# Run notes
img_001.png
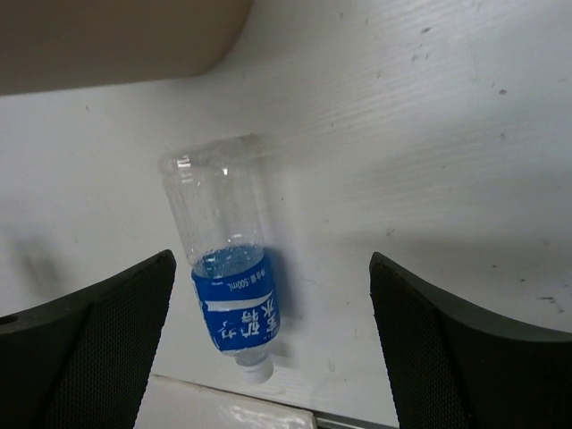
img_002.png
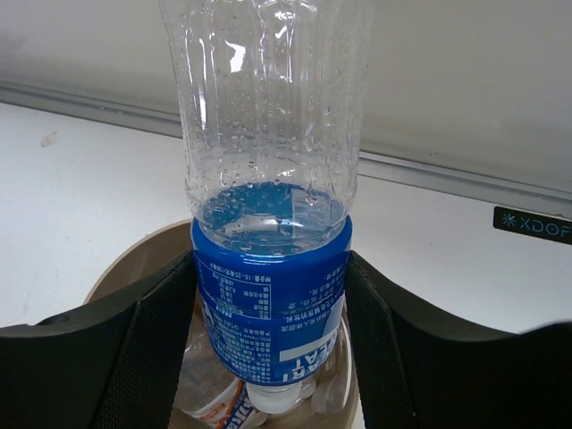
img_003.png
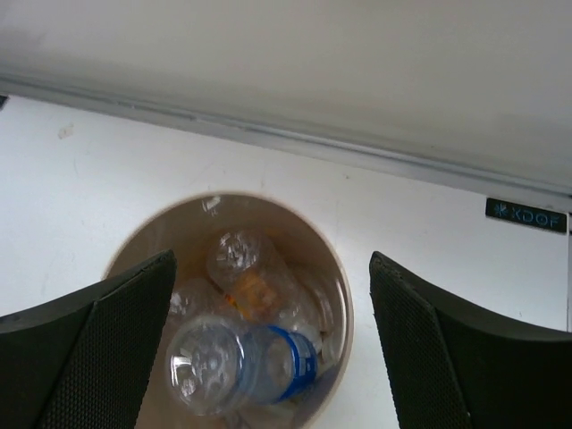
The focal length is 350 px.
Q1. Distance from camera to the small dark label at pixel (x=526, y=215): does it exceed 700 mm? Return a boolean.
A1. False

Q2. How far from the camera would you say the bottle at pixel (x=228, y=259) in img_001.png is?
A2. 276 mm.

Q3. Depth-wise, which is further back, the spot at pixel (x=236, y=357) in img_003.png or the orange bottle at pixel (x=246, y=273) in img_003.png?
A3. The orange bottle at pixel (x=246, y=273) in img_003.png.

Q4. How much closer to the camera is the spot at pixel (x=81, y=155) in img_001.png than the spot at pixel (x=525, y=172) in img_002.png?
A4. 90 mm.

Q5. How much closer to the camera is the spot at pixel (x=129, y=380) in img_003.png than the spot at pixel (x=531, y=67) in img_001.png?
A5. 72 mm.

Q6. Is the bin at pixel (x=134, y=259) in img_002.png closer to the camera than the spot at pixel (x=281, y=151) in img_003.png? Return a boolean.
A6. True

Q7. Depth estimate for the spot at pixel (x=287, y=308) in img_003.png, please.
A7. 357 mm.

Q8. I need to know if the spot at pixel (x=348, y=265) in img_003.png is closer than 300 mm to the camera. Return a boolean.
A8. False

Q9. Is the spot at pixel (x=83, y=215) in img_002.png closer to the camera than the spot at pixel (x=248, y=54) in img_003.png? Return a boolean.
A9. False

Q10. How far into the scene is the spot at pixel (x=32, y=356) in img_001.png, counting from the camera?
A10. 67 mm.

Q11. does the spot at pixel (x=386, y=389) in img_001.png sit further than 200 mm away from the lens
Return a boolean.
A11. True

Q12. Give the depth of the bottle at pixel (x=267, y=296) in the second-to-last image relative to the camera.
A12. 120 mm.

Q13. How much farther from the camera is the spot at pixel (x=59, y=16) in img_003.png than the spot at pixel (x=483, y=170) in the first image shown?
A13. 282 mm.

